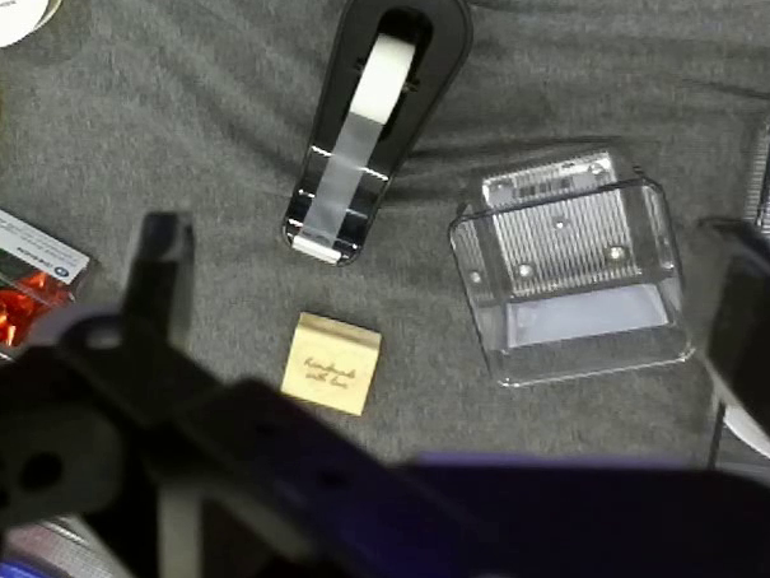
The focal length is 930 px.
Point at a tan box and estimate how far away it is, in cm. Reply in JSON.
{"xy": [331, 364], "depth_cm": 57.3}
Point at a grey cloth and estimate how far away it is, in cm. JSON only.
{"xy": [173, 107], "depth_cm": 55.8}
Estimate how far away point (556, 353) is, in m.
0.522
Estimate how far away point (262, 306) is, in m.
0.597
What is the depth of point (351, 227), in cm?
49.9
